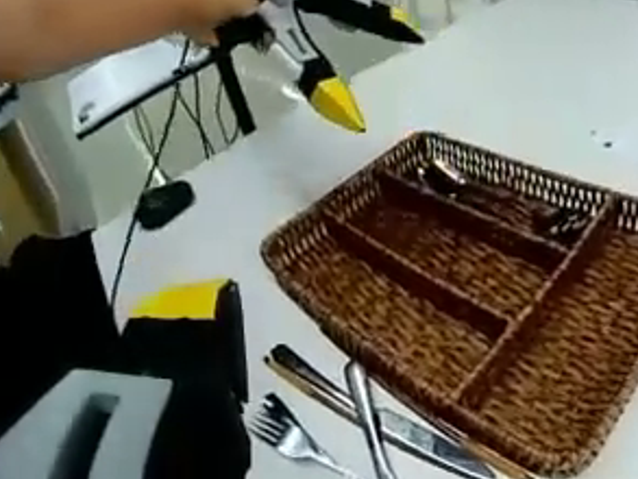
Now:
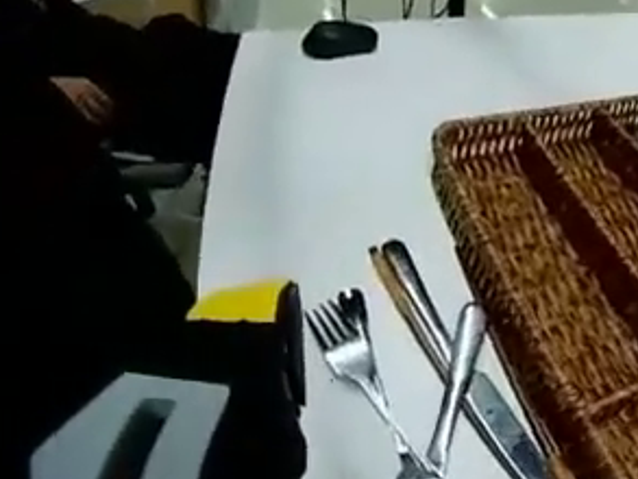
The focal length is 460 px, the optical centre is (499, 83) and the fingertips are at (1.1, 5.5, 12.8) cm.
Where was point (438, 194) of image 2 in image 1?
[289, 295]
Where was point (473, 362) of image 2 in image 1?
[372, 403]
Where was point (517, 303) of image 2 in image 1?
[370, 348]
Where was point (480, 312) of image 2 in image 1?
[358, 366]
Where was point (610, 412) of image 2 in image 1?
[480, 392]
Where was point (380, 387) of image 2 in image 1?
[322, 451]
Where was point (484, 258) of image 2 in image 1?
[335, 327]
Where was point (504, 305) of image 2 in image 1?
[365, 354]
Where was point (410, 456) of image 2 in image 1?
out of view
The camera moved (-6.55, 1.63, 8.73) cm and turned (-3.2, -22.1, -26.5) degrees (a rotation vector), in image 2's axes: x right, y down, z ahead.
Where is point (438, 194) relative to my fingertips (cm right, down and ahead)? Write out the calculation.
Same point in image 1: (289, 295)
Lens distortion: too large to triangulate
Estimated depth ≈ 37.1 cm
Right of the camera ≈ -5.0 cm
Down from the camera ≈ 9.2 cm
From the fingertips = (right, down, depth) − fingertips = (-5.0, 9.2, 37.1) − (1.1, 5.5, 12.8) = (-6.1, 3.7, 24.3) cm
If I closed now, would that point be between the fingertips? no
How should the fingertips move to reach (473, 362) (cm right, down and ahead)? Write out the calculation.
Same point in image 1: (372, 403)
Lens distortion: too large to triangulate
Estimated depth ≈ 24.9 cm
Right of the camera ≈ -1.6 cm
Down from the camera ≈ 17.5 cm
From the fingertips = (right, down, depth) − fingertips = (-1.6, 17.5, 24.9) − (1.1, 5.5, 12.8) = (-2.7, 12.0, 12.1) cm
If I closed now, would that point be between the fingertips? no
